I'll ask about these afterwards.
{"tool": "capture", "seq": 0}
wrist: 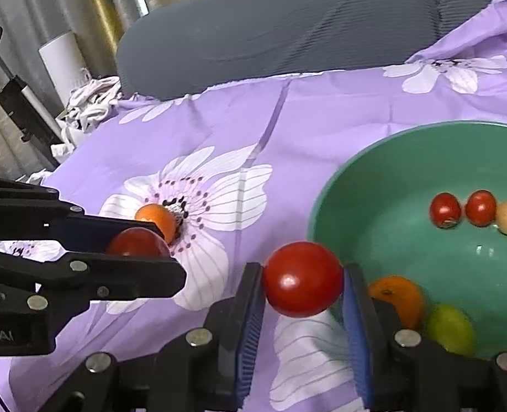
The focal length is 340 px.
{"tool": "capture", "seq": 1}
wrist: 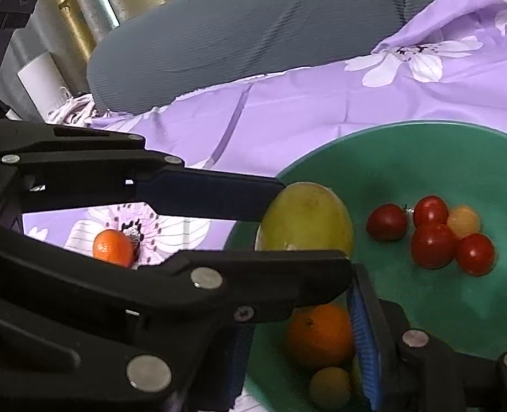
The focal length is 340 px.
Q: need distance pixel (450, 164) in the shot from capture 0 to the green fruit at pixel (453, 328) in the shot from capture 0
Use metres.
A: I get 0.143 m.
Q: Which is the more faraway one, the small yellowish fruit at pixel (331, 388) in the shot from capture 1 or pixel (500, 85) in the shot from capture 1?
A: Pixel (500, 85) in the shot from capture 1 is further away.
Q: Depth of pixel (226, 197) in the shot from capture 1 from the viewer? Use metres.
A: Its depth is about 0.126 m.
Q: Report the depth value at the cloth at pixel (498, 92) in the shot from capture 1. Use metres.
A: It's 0.290 m away.
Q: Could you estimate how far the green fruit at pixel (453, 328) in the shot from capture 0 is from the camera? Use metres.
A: About 0.156 m from the camera.
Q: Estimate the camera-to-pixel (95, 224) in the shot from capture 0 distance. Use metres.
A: I'd estimate 0.152 m.
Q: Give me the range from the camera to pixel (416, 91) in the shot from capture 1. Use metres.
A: The depth is 0.337 m.
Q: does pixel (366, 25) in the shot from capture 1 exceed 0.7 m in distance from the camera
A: no
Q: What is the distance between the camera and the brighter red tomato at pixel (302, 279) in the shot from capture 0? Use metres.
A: Close to 0.107 m.
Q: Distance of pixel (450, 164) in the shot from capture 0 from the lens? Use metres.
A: It's about 0.240 m away.
